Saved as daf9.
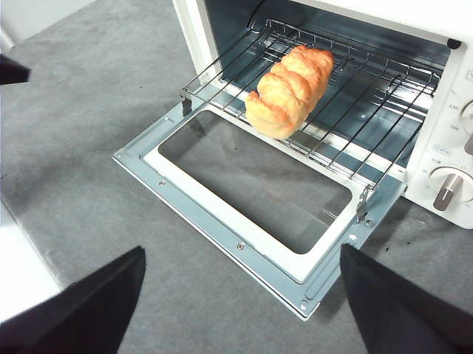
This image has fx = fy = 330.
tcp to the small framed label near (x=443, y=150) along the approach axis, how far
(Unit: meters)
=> 0.145
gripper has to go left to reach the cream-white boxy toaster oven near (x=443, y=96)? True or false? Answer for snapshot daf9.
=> False.
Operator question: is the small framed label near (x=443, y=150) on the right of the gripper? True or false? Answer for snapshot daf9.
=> True.
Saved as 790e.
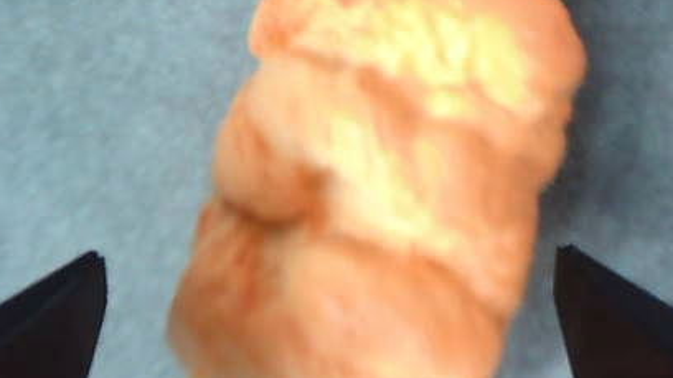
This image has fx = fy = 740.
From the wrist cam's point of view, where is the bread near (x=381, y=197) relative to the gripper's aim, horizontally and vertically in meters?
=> 0.007 right, 0.018 up
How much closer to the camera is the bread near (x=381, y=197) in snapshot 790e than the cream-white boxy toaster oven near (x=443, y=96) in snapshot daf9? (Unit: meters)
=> 0.118
